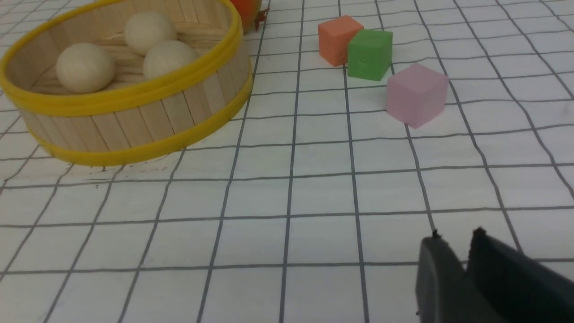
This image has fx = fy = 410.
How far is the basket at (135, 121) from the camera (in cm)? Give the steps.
True span ≈ 20.0 cm
Edges: (16, 107), (246, 49)
Apparent span = √((246 − 16)² + (107 − 49)²) = 237 px
Depth = focal length × true span ÷ apparent span = 410 × 20.0 ÷ 237 = 34.6 cm
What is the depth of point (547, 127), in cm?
31.4
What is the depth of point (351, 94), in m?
0.38
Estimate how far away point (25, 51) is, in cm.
40.2
